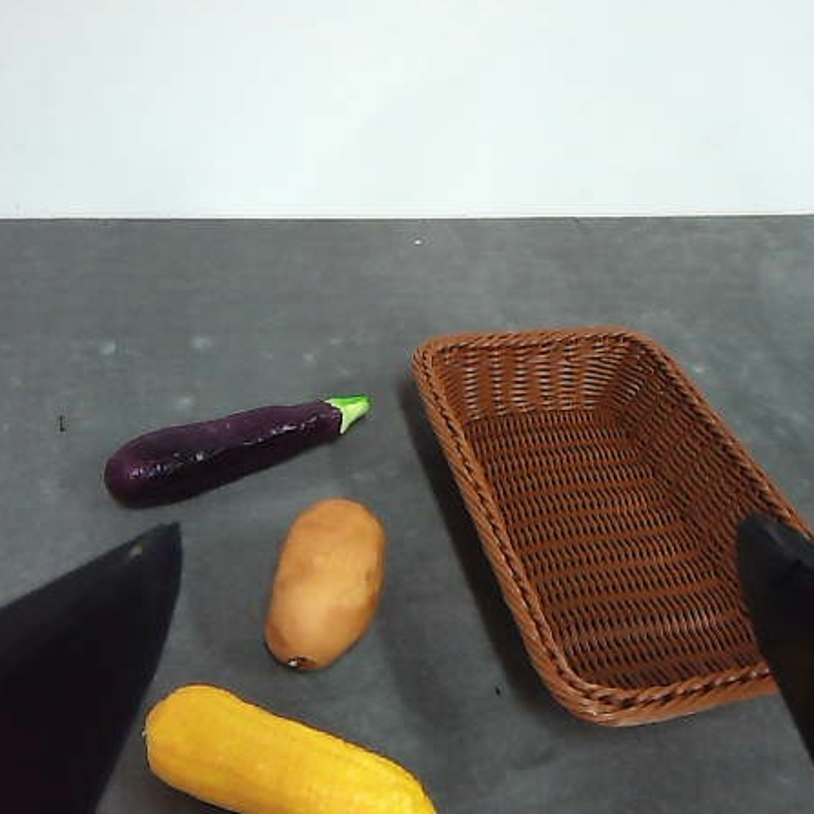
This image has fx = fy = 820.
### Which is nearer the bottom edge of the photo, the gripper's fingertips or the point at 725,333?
the gripper's fingertips

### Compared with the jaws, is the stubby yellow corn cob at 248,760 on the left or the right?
left

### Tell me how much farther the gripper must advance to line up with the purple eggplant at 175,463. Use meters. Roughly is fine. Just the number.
0.32

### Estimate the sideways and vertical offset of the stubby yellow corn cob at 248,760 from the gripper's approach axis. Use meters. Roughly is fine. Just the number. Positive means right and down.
[-0.09, 0.20]

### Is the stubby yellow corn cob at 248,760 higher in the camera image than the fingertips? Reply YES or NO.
NO

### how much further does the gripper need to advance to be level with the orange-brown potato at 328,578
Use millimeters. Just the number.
237

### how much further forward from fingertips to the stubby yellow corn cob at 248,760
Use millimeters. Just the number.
156

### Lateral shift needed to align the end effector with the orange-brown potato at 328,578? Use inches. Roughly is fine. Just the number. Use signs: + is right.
-3

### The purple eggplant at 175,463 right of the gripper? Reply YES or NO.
NO

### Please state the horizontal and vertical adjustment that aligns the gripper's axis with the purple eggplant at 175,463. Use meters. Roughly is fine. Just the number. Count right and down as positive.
[-0.17, 0.14]

